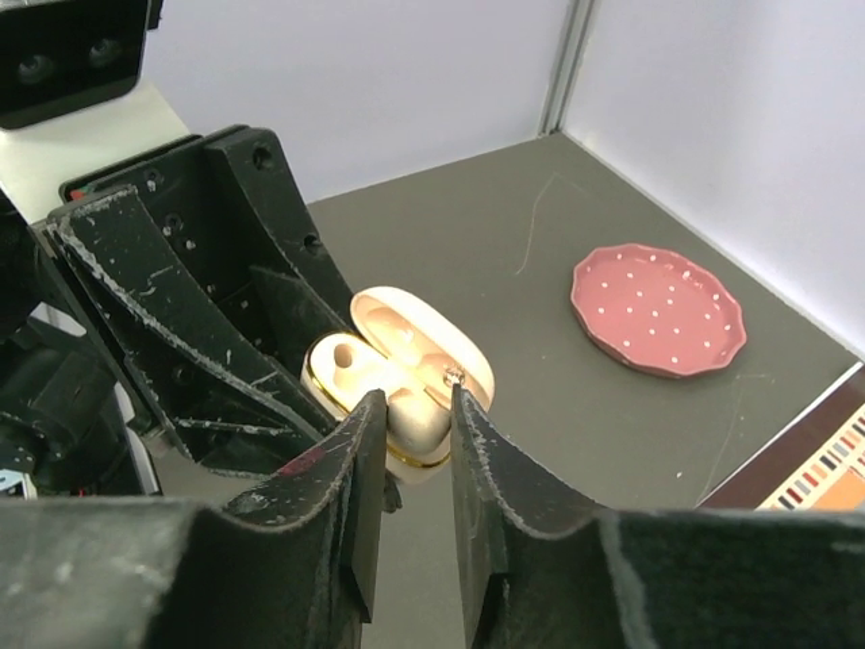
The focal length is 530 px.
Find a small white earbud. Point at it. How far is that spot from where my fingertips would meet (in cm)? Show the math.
Where the fingertips would meet: at (419, 400), depth ≈ 14.9 cm
Small white earbud: at (419, 422), depth ≈ 15.3 cm
Forward = object depth − fingertip depth = 15.3 − 14.9 = 0.4 cm
Right of the fingertips ≈ 0.0 cm
Down from the fingertips ≈ 0.7 cm
Straight-line distance = √(forward² + right² + down²) = √(0.4² + 0.0² + 0.7²) = 0.8 cm
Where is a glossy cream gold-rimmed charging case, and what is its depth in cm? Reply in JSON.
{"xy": [412, 357], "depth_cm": 16.4}
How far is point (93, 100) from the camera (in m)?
0.152
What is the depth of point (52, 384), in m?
0.336
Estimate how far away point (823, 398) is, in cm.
55.3
